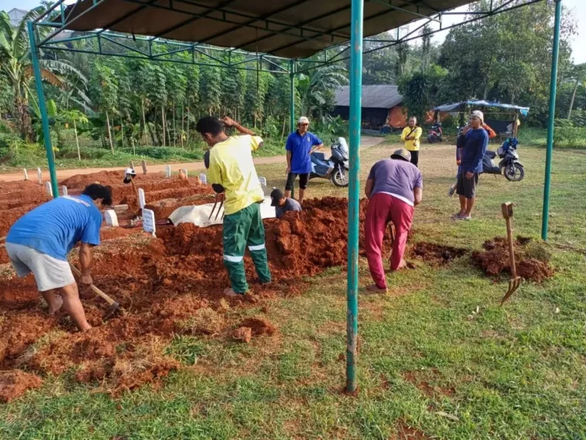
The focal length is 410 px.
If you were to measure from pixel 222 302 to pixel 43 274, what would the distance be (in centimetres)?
155

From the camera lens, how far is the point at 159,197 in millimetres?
9179

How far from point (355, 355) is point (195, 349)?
1.39 m

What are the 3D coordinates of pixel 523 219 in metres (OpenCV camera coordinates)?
(3.86, -0.01, 6.92)

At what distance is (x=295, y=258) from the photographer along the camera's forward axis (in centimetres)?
518

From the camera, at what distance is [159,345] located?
3282 millimetres

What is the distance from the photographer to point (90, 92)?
16.0m

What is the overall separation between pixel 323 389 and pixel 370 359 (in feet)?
1.74

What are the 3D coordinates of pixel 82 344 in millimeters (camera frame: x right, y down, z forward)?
(-1706, 1011, 3343)

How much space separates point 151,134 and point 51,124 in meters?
4.74

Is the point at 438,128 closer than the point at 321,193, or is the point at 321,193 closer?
the point at 321,193

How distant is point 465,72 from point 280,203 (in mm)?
26503

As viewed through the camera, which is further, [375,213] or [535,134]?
[535,134]

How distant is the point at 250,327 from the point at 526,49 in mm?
28814

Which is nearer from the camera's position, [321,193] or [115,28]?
[115,28]

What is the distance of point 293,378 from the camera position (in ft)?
9.68

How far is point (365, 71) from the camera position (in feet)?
189

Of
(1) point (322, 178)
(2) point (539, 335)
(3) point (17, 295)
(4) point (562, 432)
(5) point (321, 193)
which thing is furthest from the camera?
(1) point (322, 178)

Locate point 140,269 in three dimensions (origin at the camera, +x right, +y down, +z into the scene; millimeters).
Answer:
(-1880, 604, 5077)

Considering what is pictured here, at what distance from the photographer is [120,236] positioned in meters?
6.30

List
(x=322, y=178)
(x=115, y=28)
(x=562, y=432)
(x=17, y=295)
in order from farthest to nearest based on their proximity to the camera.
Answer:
(x=322, y=178) → (x=115, y=28) → (x=17, y=295) → (x=562, y=432)

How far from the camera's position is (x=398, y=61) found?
39.7 m

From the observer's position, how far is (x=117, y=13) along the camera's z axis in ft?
19.1
